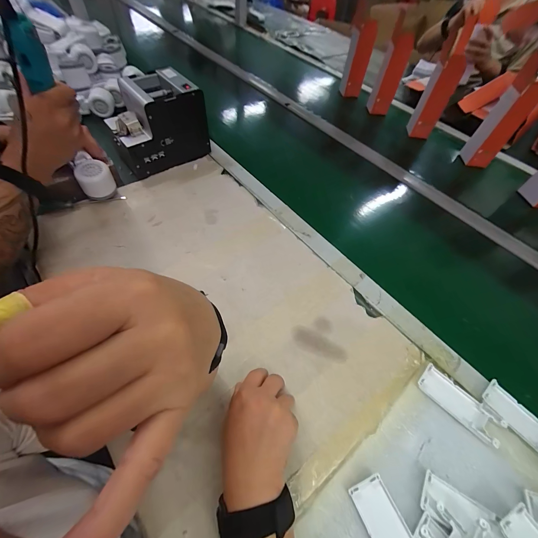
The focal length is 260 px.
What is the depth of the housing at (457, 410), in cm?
35.8
